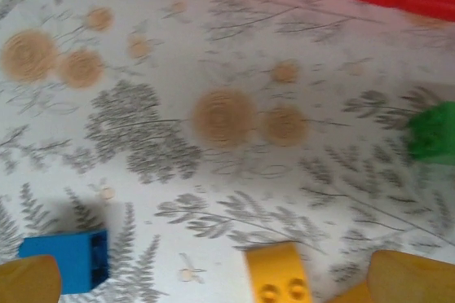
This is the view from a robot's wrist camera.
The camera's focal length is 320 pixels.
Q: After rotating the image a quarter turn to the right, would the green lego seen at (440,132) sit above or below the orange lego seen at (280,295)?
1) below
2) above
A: 1
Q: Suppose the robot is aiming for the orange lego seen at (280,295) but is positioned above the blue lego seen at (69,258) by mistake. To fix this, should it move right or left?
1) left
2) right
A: 2
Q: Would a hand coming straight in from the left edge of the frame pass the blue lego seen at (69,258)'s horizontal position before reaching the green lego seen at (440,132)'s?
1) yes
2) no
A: 1
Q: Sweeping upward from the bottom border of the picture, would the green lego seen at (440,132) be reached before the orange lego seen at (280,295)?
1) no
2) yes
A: 1
